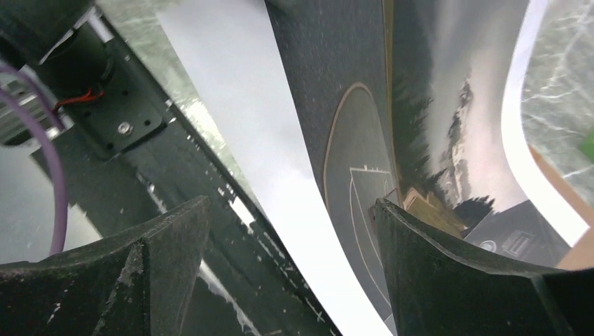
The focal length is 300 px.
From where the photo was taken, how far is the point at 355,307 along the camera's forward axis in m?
0.29

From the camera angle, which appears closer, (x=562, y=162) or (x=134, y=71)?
(x=134, y=71)

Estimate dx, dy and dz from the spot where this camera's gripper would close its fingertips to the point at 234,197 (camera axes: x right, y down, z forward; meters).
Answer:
(-0.062, 0.012, 0.155)

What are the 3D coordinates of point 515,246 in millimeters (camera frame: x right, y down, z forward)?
(236, 88, 333)

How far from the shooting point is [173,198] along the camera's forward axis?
293mm

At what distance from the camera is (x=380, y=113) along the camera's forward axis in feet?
0.64

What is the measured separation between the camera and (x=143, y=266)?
0.09 meters

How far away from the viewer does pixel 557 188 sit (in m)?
0.36

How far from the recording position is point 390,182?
0.24 metres

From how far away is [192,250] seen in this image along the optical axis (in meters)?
0.13

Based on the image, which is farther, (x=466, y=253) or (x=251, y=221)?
(x=251, y=221)

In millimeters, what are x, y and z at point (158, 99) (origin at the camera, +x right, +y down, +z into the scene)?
(-151, -71, 317)

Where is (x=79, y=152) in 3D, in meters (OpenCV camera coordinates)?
(-0.215, -0.014, 0.289)

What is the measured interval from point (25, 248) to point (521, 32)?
1.531ft

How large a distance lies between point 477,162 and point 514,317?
0.29 meters

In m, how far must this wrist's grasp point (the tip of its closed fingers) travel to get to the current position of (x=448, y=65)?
0.16

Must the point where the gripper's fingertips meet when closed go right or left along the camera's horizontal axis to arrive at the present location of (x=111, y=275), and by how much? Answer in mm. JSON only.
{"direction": "left", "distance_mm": 42}

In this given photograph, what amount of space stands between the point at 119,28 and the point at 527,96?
50.3 centimetres

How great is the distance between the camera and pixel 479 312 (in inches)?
2.41

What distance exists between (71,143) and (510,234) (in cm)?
46.8

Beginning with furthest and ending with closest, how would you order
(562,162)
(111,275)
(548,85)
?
(548,85) → (562,162) → (111,275)

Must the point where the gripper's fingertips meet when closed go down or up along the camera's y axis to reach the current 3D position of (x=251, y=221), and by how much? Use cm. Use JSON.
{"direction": "down", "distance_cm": 3.6}

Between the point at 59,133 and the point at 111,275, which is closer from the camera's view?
the point at 111,275

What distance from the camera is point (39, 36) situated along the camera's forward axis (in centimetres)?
20.4

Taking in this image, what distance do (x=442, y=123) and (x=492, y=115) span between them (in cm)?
8.8

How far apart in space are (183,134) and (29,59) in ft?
0.42

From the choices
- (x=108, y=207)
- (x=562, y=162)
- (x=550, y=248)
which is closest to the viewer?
(x=108, y=207)
